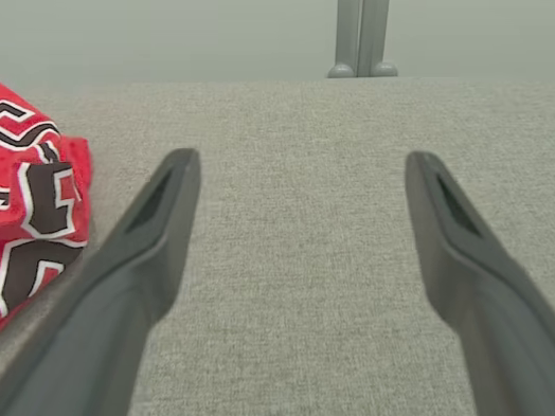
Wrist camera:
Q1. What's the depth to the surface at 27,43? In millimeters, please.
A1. About 690 millimeters

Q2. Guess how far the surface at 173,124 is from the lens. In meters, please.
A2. About 0.363 meters

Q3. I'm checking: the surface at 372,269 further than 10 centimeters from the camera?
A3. Yes

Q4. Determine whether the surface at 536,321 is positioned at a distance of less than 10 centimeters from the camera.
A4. Yes

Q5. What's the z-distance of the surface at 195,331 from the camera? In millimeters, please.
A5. About 228 millimeters

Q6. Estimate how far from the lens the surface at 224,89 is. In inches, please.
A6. About 16.2 inches

